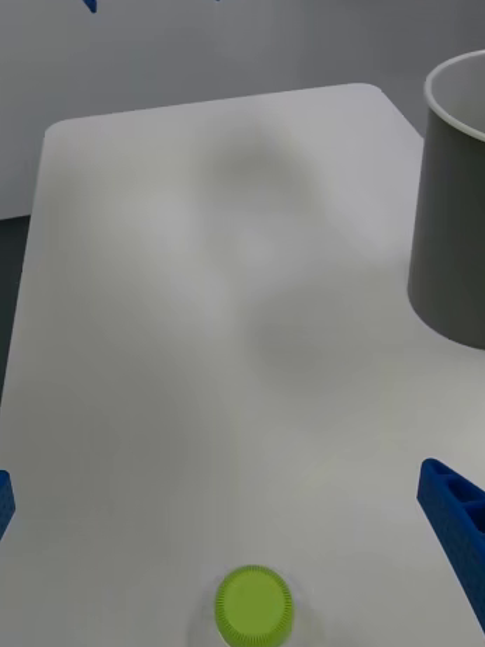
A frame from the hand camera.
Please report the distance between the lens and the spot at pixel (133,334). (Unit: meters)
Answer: 0.596 meters
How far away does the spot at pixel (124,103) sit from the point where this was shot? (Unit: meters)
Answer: 1.800 meters
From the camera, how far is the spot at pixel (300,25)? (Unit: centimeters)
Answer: 175.6 centimeters
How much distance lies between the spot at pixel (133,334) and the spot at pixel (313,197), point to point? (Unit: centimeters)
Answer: 33.8 centimeters
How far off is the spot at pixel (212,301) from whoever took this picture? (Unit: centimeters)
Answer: 63.2 centimeters
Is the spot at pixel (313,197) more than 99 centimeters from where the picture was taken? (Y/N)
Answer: N
